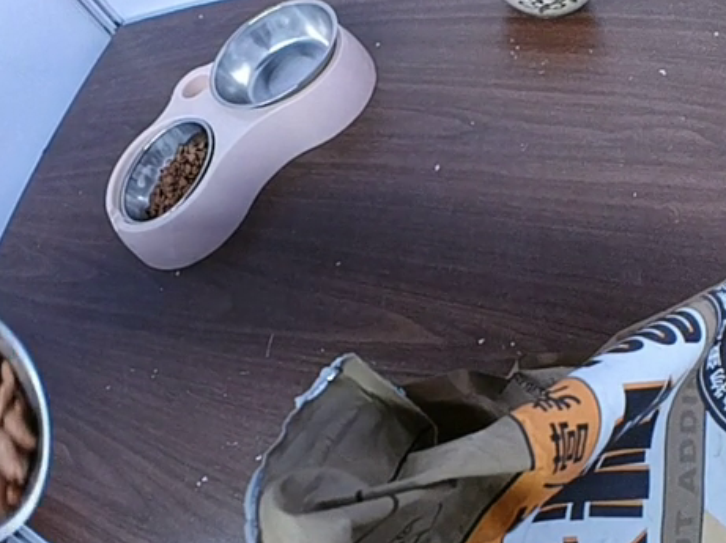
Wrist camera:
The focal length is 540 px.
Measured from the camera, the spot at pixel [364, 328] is 15 in away.
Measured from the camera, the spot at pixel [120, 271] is 20 in away.
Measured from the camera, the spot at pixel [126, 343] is 18 in away.
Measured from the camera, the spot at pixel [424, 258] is 16 in away.
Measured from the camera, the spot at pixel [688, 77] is 15 in away.
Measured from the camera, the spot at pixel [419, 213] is 16 in away.
